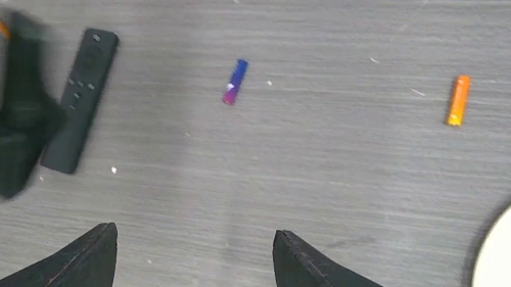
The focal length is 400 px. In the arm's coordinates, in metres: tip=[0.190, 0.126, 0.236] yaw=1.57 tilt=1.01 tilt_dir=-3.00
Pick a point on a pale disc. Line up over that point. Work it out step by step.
Pale disc: at (501, 267)
Spot straight below the gripper: (251, 238)
Gap right in the image ≈ 0.200 m
Gap up in the image ≈ -0.021 m
Image right, in the arm's axes = (cos(yaw), sin(yaw)) = (cos(1.57), sin(1.57)) = (0.001, 1.000)
Image up, in the arm's axes = (-sin(yaw), cos(yaw)) = (-1.000, 0.001)
Move = gap right · image right + gap up · image up = 0.200 · (0.001, 1.000) + (-0.021) · (-1.000, 0.001) = (0.021, 0.200) m
New position = tip + move = (0.190, 0.126) + (0.021, 0.200) = (0.211, 0.326) m
Length of the move = √(0.021² + 0.200²) = 0.201 m
Lined up before moving (within 0.02 m)? 0.201 ≥ 0.02, so no
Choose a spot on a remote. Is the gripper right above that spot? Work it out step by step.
Remote: at (82, 98)
Spot straight below the gripper: (251, 238)
Gap right in the image ≈ -0.166 m
Gap up in the image ≈ 0.137 m
Image right, in the arm's axes = (cos(yaw), sin(yaw)) = (cos(1.57), sin(1.57)) = (0.001, 1.000)
Image up, in the arm's axes = (-sin(yaw), cos(yaw)) = (-1.000, 0.001)
Move = gap right · image right + gap up · image up = -0.166 · (0.001, 1.000) + 0.137 · (-1.000, 0.001) = (-0.137, -0.166) m
New position = tip + move = (0.190, 0.126) + (-0.137, -0.166) = (0.053, -0.040) m
Length of the move = √((-0.137)² + (-0.166)²) = 0.215 m
Lined up (within 0.02 m)? 0.215 ≥ 0.02, so no
